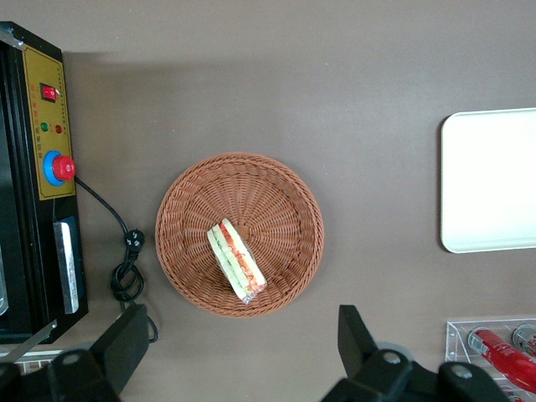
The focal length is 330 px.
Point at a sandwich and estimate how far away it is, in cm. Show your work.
Pixel: (237, 260)
Endpoints: (222, 269), (250, 253)
Apparent span = sqrt((250 - 222)^2 + (269 - 253)^2) = 32 px
True span: about 5.1 cm
Depth = focal length * true span / apparent span = 330 * 5.1 / 32 = 52.6 cm
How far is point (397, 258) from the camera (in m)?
0.632
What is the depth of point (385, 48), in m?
0.581
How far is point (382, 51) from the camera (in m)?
0.582
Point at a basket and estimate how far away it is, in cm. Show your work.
Pixel: (197, 252)
Endpoints: (155, 235), (323, 235)
Apparent span = 323 - 155 = 168 px
True span: about 29.2 cm
Depth = focal length * true span / apparent span = 330 * 29.2 / 168 = 57.4 cm
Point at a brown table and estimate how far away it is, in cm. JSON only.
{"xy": [334, 84], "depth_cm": 58.7}
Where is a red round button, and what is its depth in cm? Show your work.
Pixel: (63, 167)
Endpoints: (63, 155), (63, 180)
Apparent span = 180 - 155 = 25 px
True span: about 4.1 cm
Depth = focal length * true span / apparent span = 330 * 4.1 / 25 = 54.1 cm
